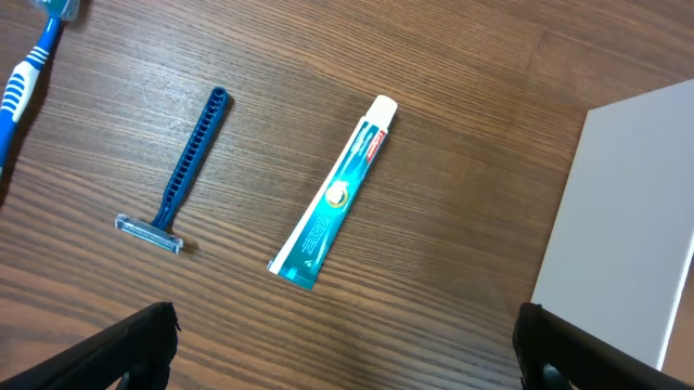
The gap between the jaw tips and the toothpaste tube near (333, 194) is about 14.7 centimetres.
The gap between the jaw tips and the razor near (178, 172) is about 18.5 centimetres.
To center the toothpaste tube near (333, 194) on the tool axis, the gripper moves 0.9 centimetres to the left and 3.2 centimetres down.
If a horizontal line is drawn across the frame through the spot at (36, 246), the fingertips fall below it.
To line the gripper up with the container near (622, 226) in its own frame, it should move 16.9 centimetres to the right and 3.9 centimetres down.
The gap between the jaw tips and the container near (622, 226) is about 20.7 centimetres.
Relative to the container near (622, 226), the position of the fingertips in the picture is lower.
